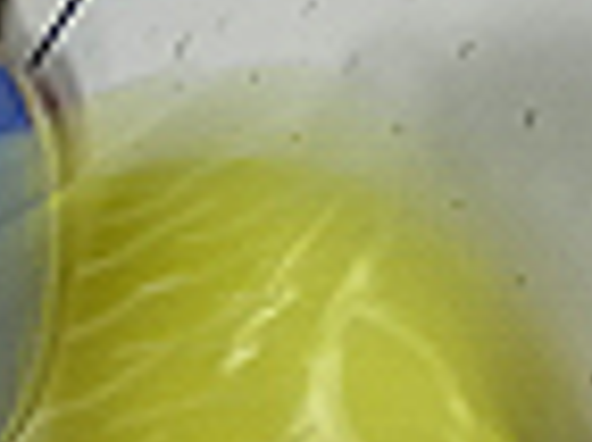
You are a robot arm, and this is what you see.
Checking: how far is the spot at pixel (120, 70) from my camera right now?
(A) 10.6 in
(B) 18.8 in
(A) 10.6 in
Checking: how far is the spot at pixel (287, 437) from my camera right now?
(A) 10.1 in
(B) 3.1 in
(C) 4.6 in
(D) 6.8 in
(D) 6.8 in
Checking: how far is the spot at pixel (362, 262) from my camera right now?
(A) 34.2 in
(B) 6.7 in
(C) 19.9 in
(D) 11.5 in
(B) 6.7 in
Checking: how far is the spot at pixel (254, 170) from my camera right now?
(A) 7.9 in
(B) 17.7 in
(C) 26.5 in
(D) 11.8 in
(A) 7.9 in
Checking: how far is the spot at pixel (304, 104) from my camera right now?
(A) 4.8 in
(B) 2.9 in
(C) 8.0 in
(C) 8.0 in
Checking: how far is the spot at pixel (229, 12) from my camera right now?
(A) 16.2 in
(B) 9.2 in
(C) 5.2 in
(B) 9.2 in
